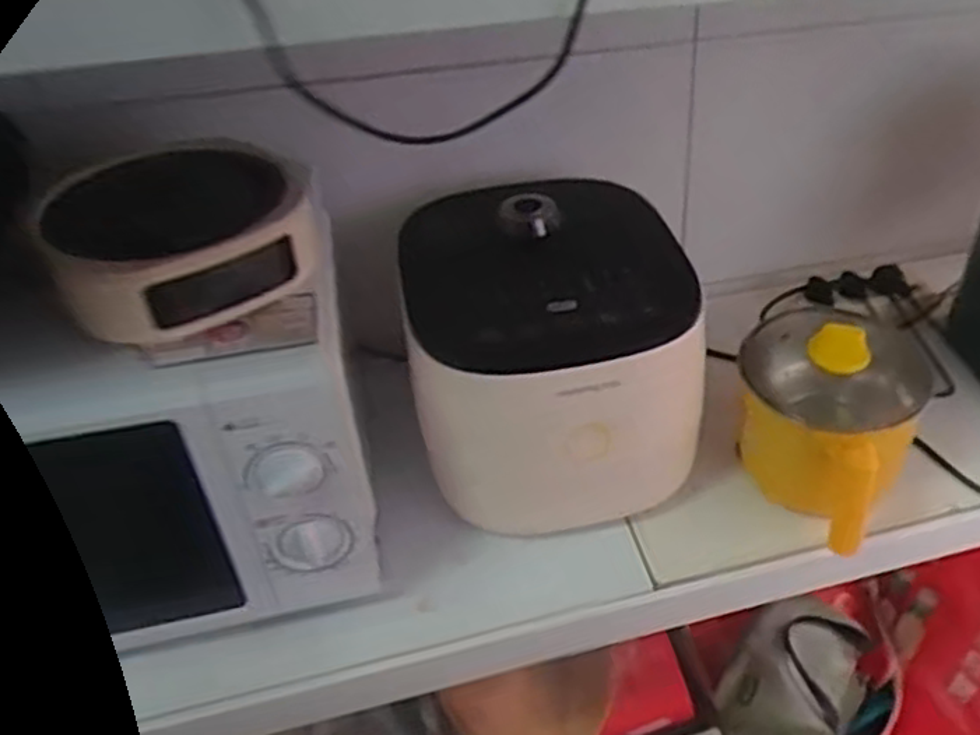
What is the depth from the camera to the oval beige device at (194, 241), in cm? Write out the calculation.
Opposite edges: (52, 279), (315, 193)
True size across the line of sight ≈ 20.0 cm
Apparent size = √((315 − 52)² + (279 − 193)²) = 277 px
Focal length ≈ 890 px
Distance from the camera = focal length × true size ÷ apparent size = 890 × 20.0 ÷ 277 = 64.3 cm
